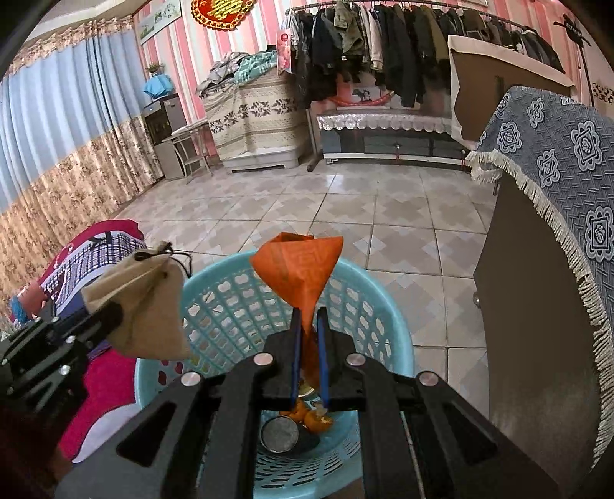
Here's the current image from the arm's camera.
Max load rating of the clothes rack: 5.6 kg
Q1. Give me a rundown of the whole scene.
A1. A black gripper is holding something orange over a light blue plastic basket with a few items inside, and another gripper on the left holds a beige cloth item. Behind them is a tiled room with clothes hanging on a rack, long curtains and some covered furniture. Part of a dark piece of furniture with a fringed cover is on the right.

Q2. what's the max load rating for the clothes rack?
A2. The clothes rack is rated for a max load of 5.6 kg.

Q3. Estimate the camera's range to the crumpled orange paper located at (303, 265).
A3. around 122 millimeters

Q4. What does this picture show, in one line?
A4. A gripper holds an orange item over a light blue plastic basket in a tiled room with a rack of clothes at the back.

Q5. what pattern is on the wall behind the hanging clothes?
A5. Pink and white vertical stripes

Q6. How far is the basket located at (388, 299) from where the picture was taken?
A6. around 186 millimeters

